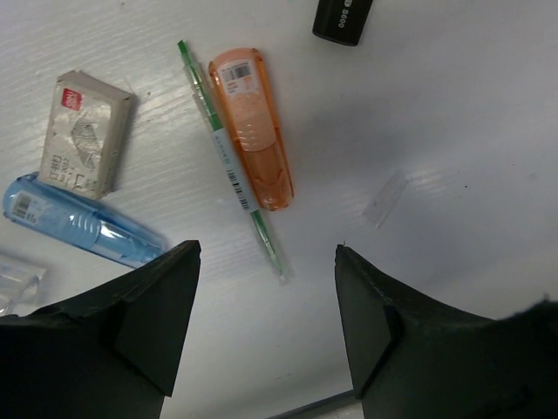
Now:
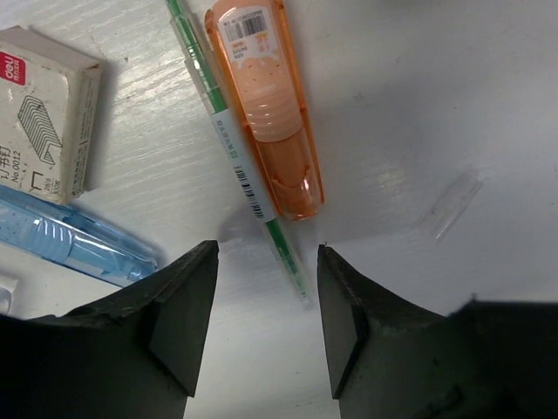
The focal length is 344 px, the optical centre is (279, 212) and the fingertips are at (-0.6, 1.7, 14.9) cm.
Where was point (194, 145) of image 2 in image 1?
[196, 155]
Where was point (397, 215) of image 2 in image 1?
[348, 206]
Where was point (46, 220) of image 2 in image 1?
[80, 214]
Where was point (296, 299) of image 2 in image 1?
[273, 276]
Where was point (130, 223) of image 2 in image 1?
[144, 218]
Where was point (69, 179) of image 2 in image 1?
[103, 180]
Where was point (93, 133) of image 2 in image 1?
[121, 146]
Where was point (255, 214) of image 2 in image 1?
[243, 206]
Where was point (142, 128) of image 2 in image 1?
[158, 143]
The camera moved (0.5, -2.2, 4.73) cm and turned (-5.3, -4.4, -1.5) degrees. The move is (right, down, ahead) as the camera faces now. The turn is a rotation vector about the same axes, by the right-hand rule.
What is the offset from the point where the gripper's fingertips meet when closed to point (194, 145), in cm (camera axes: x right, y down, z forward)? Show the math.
Match in image 1: (196, 155)
Lens distortion: small
Corrected for the turn = (196, 155) rotated by (5.3, 4.4, 1.5) degrees = (224, 121)
Disparity in x = 224 − 194 = 30 px
Pixels from centre = 224 − 279 = -55 px
Depth = (focal length × move right − pixels from centre × move ahead) ÷ disparity = (344 × 0.5 − (-55) × 4.73) ÷ 30 = (172 − (-260.15)) ÷ 30 = 432.15 ÷ 30 = 14.4 cm
Right of the camera = (x − centre x) × depth ÷ focal length = (194 − 279) × 14.4 ÷ 344 = -3.6 cm
Down from the camera = (y − centre y) × depth ÷ focal length = (145 − 212) × 14.4 ÷ 344 = -2.8 cm
Offset = (right, down, depth) − fingertips = (-3.6, -2.8, 14.4) − (-0.6, 1.7, 14.9) = (-3.0, -4.5, -0.5) cm
Would closing now pinch that exact spot? no
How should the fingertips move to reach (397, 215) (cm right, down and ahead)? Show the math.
Match in image 1: (348, 206)
Lens distortion: small
Corrected for the turn = (348, 206) rotated by (5.3, 4.4, 1.5) degrees = (377, 176)
Disparity in y = 176 − 215 = -39 px
Pixels from centre = 176 − 212 = -36 px
Depth = (focal length × move down − pixels from centre × move ahead) ÷ disparity = (344 × (-2.2) − (-36) × 4.73) ÷ (-39) = (-756.8 − (-170.28)) ÷ (-39) = -586.52 ÷ (-39) = 15.0 cm
Right of the camera = (x − centre x) × depth ÷ focal length = (397 − 279) × 15.0 ÷ 344 = 5.1 cm
Down from the camera = (y − centre y) × depth ÷ focal length = (215 − 212) × 15.0 ÷ 344 = 0.1 cm
Offset = (right, down, depth) − fingertips = (5.1, 0.1, 15.0) − (-0.6, 1.7, 14.9) = (5.7, -1.6, 0.1) cm
Would closing now pinch that exact spot? no
